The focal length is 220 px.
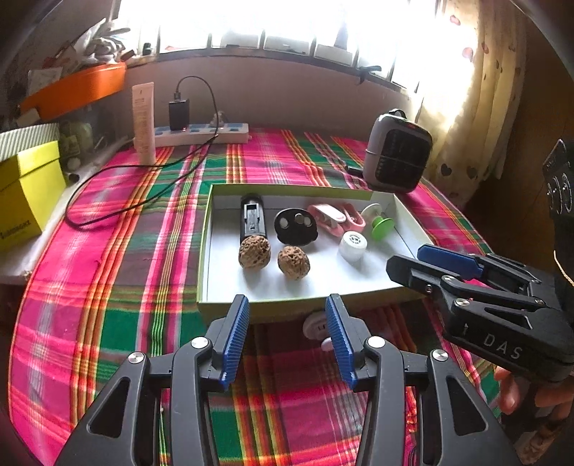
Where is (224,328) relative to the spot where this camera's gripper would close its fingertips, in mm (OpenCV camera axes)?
(-27, 2, -43)

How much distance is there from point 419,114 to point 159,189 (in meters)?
0.781

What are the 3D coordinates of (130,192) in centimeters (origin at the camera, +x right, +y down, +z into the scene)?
(-22.2, -7.2, 25.1)

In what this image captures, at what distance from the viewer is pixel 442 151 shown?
2.018 ft

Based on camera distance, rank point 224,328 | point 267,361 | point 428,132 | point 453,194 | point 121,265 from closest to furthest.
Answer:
point 224,328 < point 267,361 < point 121,265 < point 428,132 < point 453,194

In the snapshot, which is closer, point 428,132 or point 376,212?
point 376,212

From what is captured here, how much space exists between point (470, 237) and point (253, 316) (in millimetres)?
421

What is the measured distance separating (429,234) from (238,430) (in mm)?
341

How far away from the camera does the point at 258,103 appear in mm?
500

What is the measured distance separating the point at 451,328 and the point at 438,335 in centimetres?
14.0

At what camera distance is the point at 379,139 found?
11.91 inches

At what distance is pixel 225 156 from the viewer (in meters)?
0.356

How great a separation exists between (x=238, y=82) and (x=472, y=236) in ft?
2.115

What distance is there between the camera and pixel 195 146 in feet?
1.249

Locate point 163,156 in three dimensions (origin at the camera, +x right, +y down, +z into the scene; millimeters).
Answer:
(-228, -162, 343)

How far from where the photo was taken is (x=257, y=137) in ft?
1.483

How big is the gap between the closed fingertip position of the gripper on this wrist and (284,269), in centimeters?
5.3

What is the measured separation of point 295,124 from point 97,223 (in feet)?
1.784

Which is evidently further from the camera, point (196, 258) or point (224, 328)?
point (196, 258)

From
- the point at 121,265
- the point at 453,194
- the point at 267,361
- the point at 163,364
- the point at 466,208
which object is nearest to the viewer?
the point at 163,364

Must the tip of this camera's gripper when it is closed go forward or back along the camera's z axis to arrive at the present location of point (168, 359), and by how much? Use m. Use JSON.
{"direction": "back", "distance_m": 0.061}

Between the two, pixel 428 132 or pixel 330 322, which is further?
pixel 428 132

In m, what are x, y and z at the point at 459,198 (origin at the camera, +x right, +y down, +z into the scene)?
(0.729, -0.190, 0.712)

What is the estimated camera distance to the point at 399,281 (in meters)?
0.130

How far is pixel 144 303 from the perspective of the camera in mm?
154

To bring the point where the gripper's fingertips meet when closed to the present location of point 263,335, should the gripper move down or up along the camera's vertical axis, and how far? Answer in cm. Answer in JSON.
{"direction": "down", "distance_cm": 3.5}

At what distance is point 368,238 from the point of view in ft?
0.835
